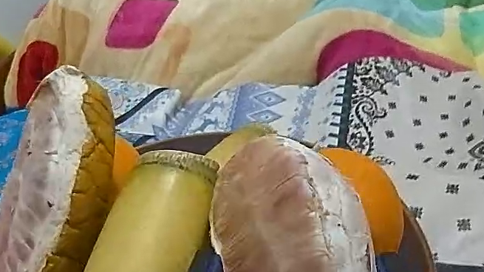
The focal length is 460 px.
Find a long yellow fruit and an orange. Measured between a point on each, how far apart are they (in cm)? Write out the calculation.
Long yellow fruit: pixel (156, 227), depth ≈ 12.7 cm
Orange: pixel (369, 180), depth ≈ 15.0 cm
Difference across the image ≈ 6.6 cm
Depth difference = 15.0 − 12.7 = 2.3 cm
Total distance = √(difference across the image² + depth difference²) = √(6.6² + 2.3²) = 7.0 cm
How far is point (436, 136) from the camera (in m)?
0.307
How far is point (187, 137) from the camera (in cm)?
24.5
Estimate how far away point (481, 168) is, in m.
0.245
